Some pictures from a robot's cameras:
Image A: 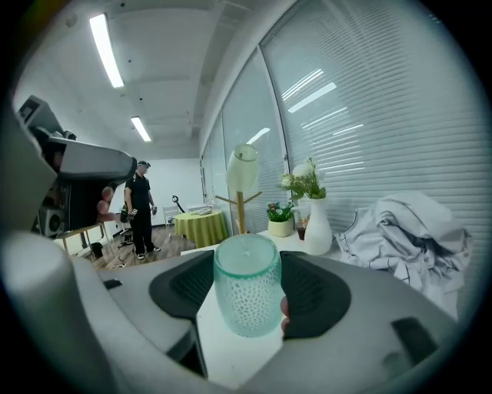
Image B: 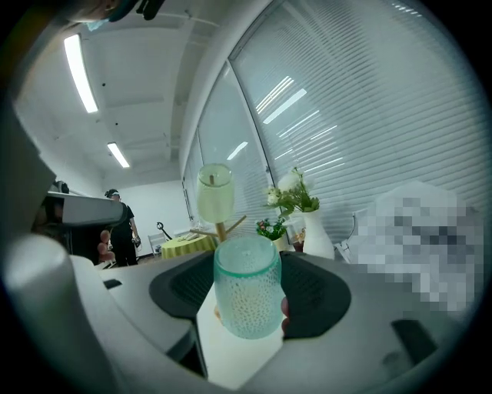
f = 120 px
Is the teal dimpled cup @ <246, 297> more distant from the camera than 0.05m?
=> yes
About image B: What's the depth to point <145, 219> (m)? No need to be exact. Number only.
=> 2.99
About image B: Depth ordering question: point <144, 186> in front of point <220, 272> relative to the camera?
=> no
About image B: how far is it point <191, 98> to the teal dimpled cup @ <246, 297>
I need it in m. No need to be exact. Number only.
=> 2.60
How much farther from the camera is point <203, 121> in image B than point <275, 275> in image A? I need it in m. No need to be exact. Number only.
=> 1.29
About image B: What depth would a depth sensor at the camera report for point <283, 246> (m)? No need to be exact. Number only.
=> 0.52
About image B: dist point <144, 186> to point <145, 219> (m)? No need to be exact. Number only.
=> 1.12
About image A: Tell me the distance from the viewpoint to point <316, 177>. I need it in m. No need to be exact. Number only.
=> 0.37
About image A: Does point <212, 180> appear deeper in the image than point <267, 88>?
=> yes
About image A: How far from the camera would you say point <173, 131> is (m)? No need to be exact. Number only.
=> 3.28
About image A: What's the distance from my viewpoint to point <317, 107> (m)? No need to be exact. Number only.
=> 0.43
